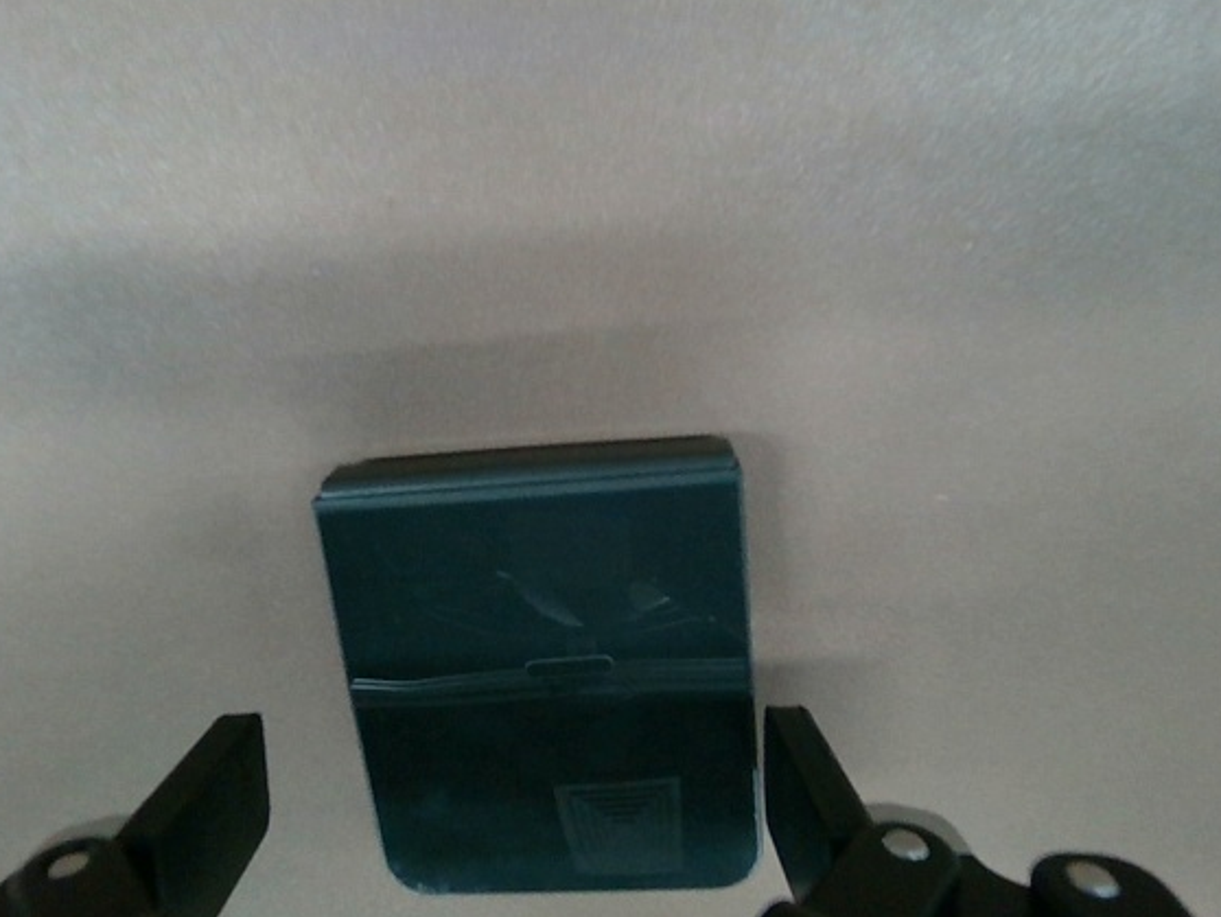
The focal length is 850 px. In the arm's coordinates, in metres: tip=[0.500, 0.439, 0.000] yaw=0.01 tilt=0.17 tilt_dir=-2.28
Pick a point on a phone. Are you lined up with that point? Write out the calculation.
Phone: at (545, 657)
Going straight down, the gripper lands at: (516, 725)
Error right in the image ≈ 0.008 m
Error up in the image ≈ 0.024 m
Image right, in the arm's axes = (cos(yaw), sin(yaw)) = (cos(0.01), sin(0.01)) = (1.000, 0.010)
Image up, in the arm's axes = (-sin(yaw), cos(yaw)) = (-0.010, 1.000)
Move = error right * image right + error up * image up = 0.008 * (1.000, 0.010) + 0.024 * (-0.010, 1.000) = (0.008, 0.024) m
New position = tip + move = (0.500, 0.439) + (0.008, 0.024) = (0.508, 0.463) m
Length of the move = sqrt(0.008^2 + 0.024^2) = 0.025 m
Lined up (within 0.02 m)? 0.025 >= 0.02, so no
